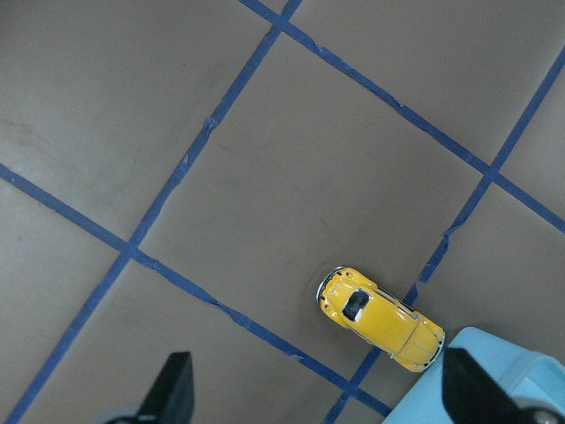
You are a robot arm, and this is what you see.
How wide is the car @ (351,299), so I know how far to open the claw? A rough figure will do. 5 cm.
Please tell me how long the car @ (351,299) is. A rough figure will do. 12 cm.
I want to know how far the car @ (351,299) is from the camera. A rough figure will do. 34 cm.
